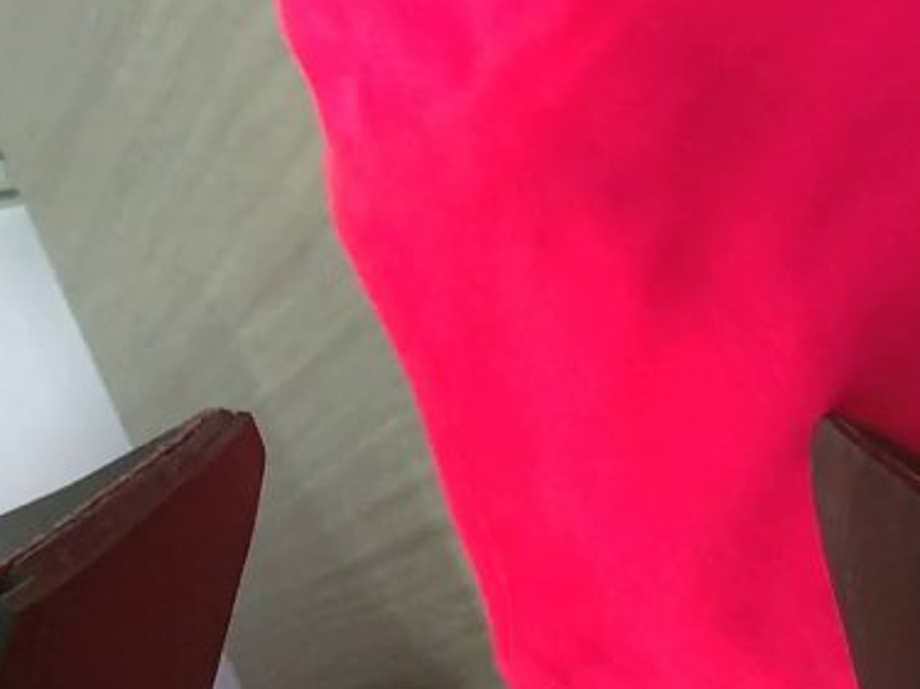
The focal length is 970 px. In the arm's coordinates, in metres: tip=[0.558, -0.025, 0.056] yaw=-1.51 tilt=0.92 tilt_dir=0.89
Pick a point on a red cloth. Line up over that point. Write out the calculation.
Red cloth: pixel (781, 74)
Spot straight below the gripper: (660, 378)
Offset right in the image ≈ 0.020 m
Offset up in the image ≈ 0.054 m
Image right, in the arm's axes = (cos(yaw), sin(yaw)) = (cos(-1.51), sin(-1.51)) = (0.061, -0.998)
Image up, in the arm's axes = (-sin(yaw), cos(yaw)) = (0.998, 0.061)
Move = offset right × image right + offset up × image up = 0.020 × (0.061, -0.998) + 0.054 × (0.998, 0.061) = (0.055, -0.017) m
Goal = tip + move = (0.558, -0.025) + (0.055, -0.017) = (0.613, -0.042) m
Distance to move = √(0.055² + (-0.017)²) = 0.058 m
Lined up before moving (within 0.02 m)? 0.058 ≥ 0.02, so no
